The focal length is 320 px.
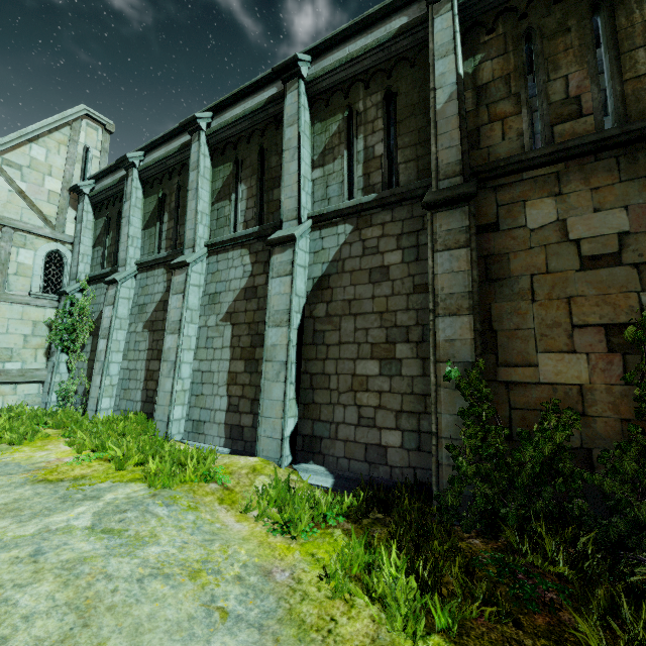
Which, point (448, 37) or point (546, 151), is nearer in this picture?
point (546, 151)

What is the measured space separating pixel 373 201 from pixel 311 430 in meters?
5.04

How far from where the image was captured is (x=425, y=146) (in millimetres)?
6637

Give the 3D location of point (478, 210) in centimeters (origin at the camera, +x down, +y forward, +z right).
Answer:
(-206, 590, 285)

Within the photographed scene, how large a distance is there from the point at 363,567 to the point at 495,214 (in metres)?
5.73

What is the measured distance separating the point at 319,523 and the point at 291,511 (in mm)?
434

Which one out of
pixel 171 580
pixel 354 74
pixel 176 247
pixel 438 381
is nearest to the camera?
pixel 171 580

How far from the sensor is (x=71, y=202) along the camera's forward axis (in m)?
13.9

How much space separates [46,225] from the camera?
13102 millimetres

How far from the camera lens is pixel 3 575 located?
2820 mm

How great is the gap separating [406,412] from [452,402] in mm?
1008

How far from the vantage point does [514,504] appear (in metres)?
4.37

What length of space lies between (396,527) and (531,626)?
1646 mm

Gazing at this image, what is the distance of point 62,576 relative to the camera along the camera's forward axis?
2842 mm

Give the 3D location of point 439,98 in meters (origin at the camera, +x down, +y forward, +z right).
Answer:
(-4.29, 6.17, 2.23)

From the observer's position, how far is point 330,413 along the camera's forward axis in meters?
6.57

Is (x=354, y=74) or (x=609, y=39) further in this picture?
(x=354, y=74)

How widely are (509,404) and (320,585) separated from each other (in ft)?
12.2

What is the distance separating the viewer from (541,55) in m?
5.71

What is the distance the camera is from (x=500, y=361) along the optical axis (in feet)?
17.2

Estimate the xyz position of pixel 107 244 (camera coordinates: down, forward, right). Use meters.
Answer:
(-3.18, 13.12, -8.75)

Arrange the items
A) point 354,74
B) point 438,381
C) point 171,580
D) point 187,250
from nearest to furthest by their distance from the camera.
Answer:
point 171,580 < point 438,381 < point 354,74 < point 187,250
